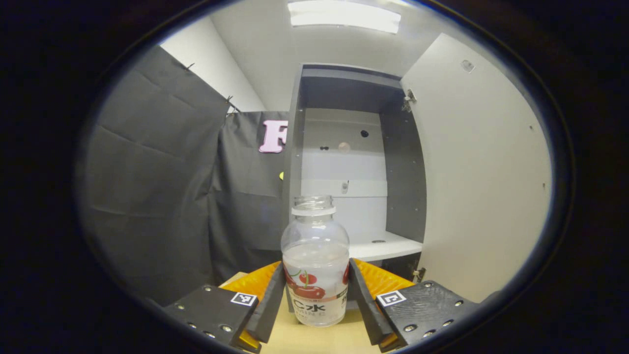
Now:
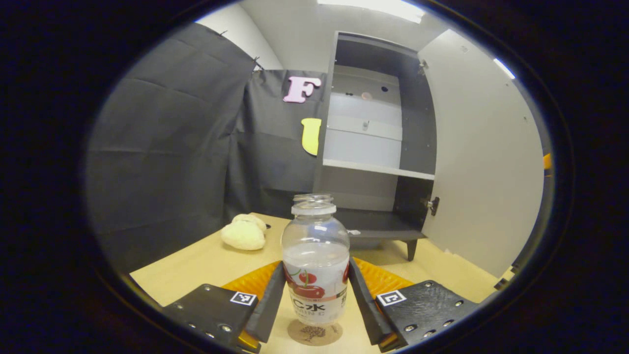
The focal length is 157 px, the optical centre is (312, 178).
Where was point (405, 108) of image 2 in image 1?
[389, 155]
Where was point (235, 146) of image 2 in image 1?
[214, 206]
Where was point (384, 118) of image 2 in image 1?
[366, 173]
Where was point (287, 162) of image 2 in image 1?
[269, 221]
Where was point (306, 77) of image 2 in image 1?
[281, 120]
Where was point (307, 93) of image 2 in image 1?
[283, 140]
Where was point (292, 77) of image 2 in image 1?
[266, 121]
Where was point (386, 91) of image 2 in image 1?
[367, 136]
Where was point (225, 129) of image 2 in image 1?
[201, 187]
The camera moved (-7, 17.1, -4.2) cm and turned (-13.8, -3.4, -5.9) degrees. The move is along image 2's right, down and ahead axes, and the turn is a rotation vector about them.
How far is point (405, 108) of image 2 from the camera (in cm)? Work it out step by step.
Same point in image 1: (389, 155)
Lens distortion: too large to triangulate
Depth by eye ≈ 58.6 cm
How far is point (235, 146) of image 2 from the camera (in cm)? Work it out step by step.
Same point in image 1: (214, 206)
Lens distortion: too large to triangulate
Depth by eye ≈ 100.1 cm
